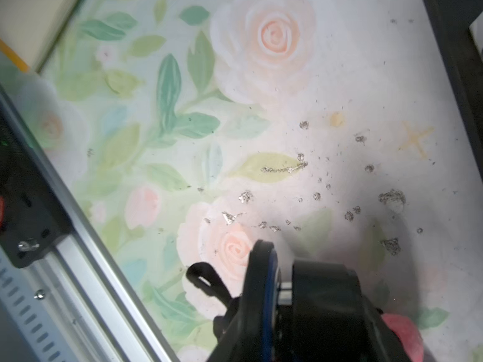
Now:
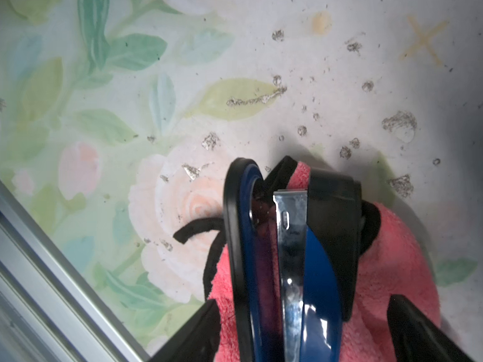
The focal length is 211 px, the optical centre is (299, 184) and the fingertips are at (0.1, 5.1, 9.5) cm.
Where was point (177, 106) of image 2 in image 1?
[223, 168]
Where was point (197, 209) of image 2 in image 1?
[230, 247]
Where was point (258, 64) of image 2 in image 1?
[288, 144]
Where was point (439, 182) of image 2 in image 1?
[421, 246]
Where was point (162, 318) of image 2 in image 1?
[193, 330]
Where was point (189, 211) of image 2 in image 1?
[223, 248]
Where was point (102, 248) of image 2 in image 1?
[152, 269]
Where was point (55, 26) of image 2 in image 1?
[138, 101]
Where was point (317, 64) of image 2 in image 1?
[332, 148]
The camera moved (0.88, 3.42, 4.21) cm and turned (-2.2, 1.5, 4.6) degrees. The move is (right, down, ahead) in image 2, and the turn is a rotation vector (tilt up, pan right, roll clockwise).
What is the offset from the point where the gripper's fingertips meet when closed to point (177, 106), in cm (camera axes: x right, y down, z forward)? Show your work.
Same point in image 1: (223, 168)
Lens distortion: small
With the camera's turn undone = (223, 168) rotated by (2.2, -1.5, -4.6) degrees = (215, 166)
Shift in y = 166 − 106 = 60 px
Pixels from centre = 166 − 184 = -18 px
Depth = (focal length × move down − pixels from centre × move ahead) / shift = (211 × 3.42 − (-18) × 4.21) / 60 = (721.62 − (-75.78)) / 60 = 797.4 / 60 = 13.3 cm
Right of the camera ≈ -7.7 cm
Down from the camera ≈ -4.6 cm
From the fingertips = (right, down, depth) − fingertips = (-7.7, -4.6, 13.3) − (0.1, 5.1, 9.5) = (-7.8, -9.7, 3.8) cm
Between the fingers? no
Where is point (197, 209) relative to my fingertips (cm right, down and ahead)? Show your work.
Same point in image 1: (230, 247)
Lens distortion: small, but non-square pixels can throw off triangulation
Estimated depth ≈ 15.0 cm
Right of the camera ≈ -7.3 cm
Down from the camera ≈ 1.6 cm
From the fingertips = (right, down, depth) − fingertips = (-7.3, 1.6, 15.0) − (0.1, 5.1, 9.5) = (-7.4, -3.5, 5.5) cm
Between the fingers? no
